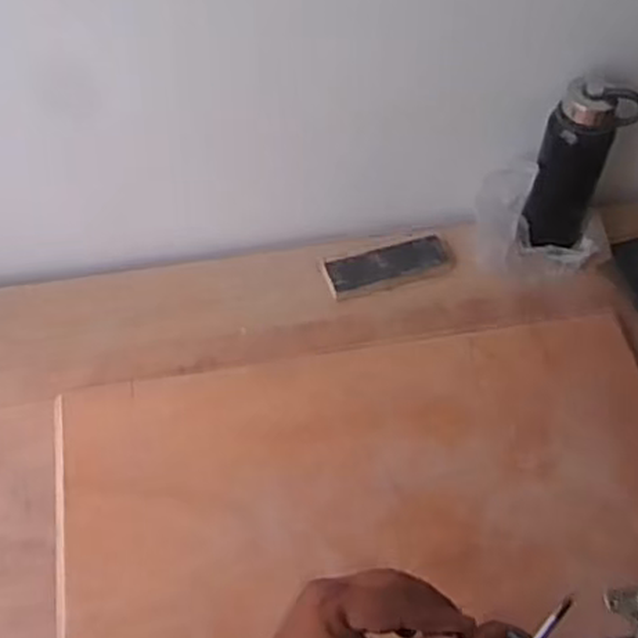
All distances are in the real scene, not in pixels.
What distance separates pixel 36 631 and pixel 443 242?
2.388 feet

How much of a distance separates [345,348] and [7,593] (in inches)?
19.38

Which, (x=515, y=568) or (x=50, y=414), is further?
(x=50, y=414)

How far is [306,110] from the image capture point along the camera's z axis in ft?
3.719

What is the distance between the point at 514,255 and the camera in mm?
1148

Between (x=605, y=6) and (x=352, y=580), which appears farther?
(x=605, y=6)

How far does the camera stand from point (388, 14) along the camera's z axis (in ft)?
3.648

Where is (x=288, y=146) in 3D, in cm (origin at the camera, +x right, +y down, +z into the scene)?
(-4.1, -23.4, 114.5)

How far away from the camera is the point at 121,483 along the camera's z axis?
38.42 inches

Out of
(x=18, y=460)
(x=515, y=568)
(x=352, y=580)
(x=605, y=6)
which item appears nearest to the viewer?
(x=352, y=580)

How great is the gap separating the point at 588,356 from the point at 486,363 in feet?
0.425

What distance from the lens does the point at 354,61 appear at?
3.714 ft

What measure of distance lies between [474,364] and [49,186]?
0.611m

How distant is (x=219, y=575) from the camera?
35.57 inches

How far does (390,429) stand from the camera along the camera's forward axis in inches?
38.73

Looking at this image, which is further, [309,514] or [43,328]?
[43,328]

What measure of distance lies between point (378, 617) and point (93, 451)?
609mm

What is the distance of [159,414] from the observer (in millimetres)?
1035

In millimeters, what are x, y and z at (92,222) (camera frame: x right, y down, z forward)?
(-319, -136, 1190)

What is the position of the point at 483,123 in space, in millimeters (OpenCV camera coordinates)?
(236, -279, 1199)

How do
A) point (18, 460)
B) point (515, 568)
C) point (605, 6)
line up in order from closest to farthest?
point (515, 568), point (18, 460), point (605, 6)

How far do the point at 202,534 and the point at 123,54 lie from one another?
57.8cm

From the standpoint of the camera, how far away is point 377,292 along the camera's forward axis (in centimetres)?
115.0
